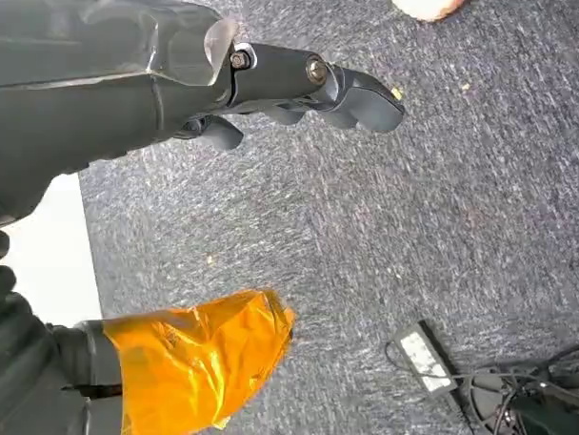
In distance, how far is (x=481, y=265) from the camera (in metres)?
0.608

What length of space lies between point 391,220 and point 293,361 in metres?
0.353

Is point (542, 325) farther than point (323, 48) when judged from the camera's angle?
No

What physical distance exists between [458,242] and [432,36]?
1.098ft

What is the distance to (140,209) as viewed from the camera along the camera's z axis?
116.5 cm

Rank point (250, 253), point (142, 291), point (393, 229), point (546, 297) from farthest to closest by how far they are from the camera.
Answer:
point (142, 291) > point (250, 253) > point (393, 229) > point (546, 297)

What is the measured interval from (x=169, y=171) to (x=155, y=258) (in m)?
0.244

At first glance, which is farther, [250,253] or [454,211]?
[250,253]

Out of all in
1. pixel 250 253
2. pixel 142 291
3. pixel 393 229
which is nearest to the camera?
pixel 393 229

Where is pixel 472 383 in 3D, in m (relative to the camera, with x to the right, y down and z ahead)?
(0.273, 0.247, 0.595)

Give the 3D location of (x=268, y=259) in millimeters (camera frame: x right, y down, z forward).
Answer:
(-45, 90, 869)

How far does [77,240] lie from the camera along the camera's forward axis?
1.315m

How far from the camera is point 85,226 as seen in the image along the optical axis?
134.9 cm

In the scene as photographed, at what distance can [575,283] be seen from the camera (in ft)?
1.758

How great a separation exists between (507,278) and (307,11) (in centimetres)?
61.5

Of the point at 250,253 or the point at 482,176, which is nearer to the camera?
the point at 482,176

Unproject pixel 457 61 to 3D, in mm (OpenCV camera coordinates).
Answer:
(263, -243, 634)

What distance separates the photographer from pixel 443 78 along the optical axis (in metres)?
0.648

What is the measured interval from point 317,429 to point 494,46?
73.4 cm

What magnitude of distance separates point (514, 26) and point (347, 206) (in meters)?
0.378

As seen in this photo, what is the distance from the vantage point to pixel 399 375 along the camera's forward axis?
68.2 centimetres

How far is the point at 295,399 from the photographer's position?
81.6 cm

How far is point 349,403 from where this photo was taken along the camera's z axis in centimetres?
73.8
